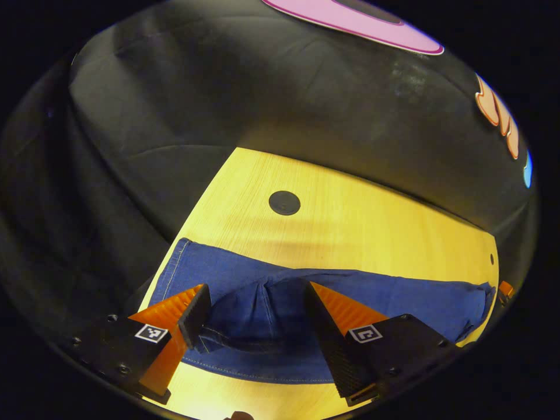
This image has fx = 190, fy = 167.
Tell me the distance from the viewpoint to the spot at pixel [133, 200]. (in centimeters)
44

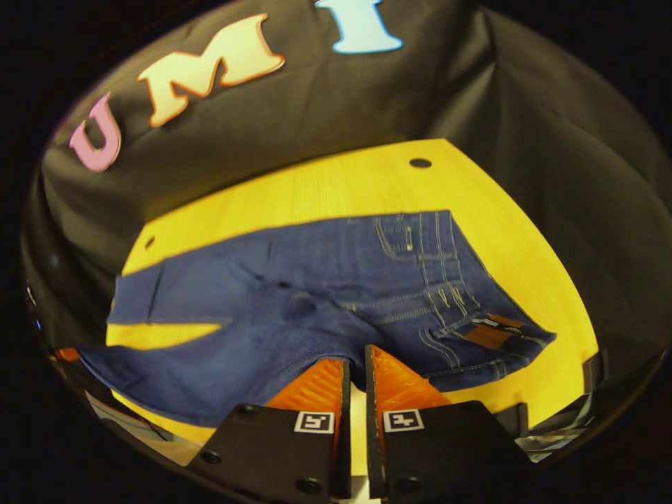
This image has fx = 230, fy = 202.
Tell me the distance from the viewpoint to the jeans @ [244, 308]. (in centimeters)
30

